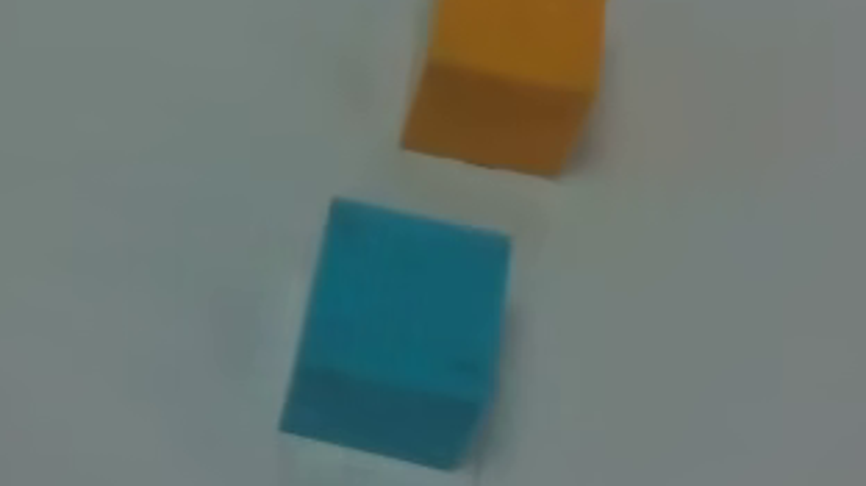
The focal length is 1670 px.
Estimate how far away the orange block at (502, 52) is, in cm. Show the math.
Physical size ≈ 4.0 cm
Opposite edges: (430, 37), (598, 74)
Size in pixels = √((598 - 430)² + (74 - 37)²) = 172 px
Distance = focal length × physical size / size in pixels = 1670 × 4.0 / 172 = 38.8 cm
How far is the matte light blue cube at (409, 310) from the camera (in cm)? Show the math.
Physical size ≈ 5.2 cm
Opposite edges: (378, 452), (430, 221)
Size in pixels = √((430 - 378)² + (452 - 221)²) = 237 px
Distance = focal length × physical size / size in pixels = 1670 × 5.2 / 237 = 36.6 cm
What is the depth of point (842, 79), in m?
0.441
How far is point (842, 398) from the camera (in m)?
0.387
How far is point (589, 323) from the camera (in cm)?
39.3
